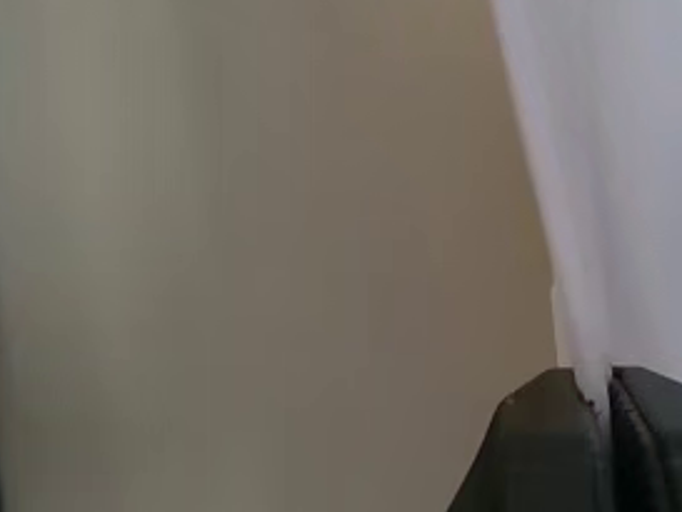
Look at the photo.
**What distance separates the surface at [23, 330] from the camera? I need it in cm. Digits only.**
11.3

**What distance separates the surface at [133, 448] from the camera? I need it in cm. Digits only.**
11.6

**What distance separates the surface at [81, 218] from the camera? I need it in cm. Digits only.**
11.5

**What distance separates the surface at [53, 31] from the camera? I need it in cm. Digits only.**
11.5

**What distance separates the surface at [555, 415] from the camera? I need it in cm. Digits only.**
7.7

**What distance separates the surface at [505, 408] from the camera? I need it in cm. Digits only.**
8.1

